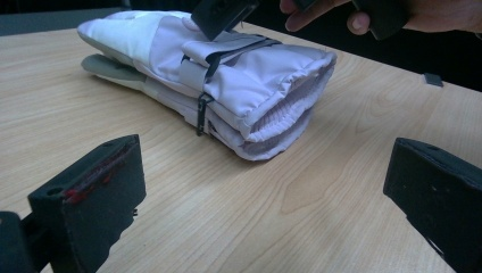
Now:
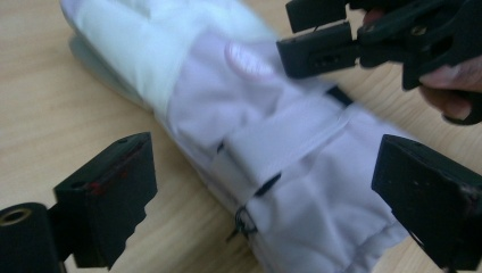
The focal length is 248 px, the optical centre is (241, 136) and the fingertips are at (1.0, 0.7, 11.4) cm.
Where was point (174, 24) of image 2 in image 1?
[149, 17]
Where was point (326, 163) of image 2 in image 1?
[254, 57]
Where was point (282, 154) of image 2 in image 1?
[219, 45]
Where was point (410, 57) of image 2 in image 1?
out of view
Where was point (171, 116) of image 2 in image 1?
[152, 60]
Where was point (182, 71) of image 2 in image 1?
[156, 33]
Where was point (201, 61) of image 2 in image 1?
[168, 28]
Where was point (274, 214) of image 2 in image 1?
[221, 83]
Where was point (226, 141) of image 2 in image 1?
[185, 47]
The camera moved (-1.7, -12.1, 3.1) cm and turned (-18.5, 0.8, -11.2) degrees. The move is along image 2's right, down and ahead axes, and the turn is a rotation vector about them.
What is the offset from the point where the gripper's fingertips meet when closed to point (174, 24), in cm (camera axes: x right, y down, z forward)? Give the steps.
Same point in image 1: (149, 17)
Lens distortion: small
Corrected for the turn = (149, 17) rotated by (18.5, -0.8, 11.2) degrees = (160, -128)
Shift in y = -128 - 24 = -152 px
Pixels from centre = -128 - 136 = -264 px
Depth = (focal length * move down - pixels from centre * move ahead) / shift = (248 * (-12.1) - (-264) * 3.1) / (-152) = (-3000.8 - (-818.4)) / (-152) = -2182.4 / (-152) = 14.4 cm
Right of the camera = (x - centre x) * depth / focal length = (174 - 241) * 14.4 / 248 = -3.9 cm
Down from the camera = (y - centre y) * depth / focal length = (24 - 136) * 14.4 / 248 = -6.5 cm
From the fingertips = (right, down, depth) - fingertips = (-3.9, -6.5, 14.4) - (1.0, 0.7, 11.4) = (-4.9, -7.2, 3.0) cm
Is that point where the fingertips would close? no
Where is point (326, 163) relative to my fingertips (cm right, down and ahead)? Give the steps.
Same point in image 1: (254, 57)
Lens distortion: small
Corrected for the turn = (254, 57) rotated by (18.5, -0.8, 11.2) degrees = (279, -40)
Shift in y = -40 - 163 = -203 px
Pixels from centre = -40 - 136 = -176 px
Depth = (focal length * move down - pixels from centre * move ahead) / shift = (248 * (-12.1) - (-176) * 3.1) / (-203) = (-3000.8 - (-545.6)) / (-203) = -2455.2 / (-203) = 12.1 cm
Right of the camera = (x - centre x) * depth / focal length = (326 - 241) * 12.1 / 248 = 4.1 cm
Down from the camera = (y - centre y) * depth / focal length = (163 - 136) * 12.1 / 248 = 1.3 cm
From the fingertips = (right, down, depth) - fingertips = (4.1, 1.3, 12.1) - (1.0, 0.7, 11.4) = (3.1, 0.6, 0.7) cm
Is that point where the fingertips would close? maybe
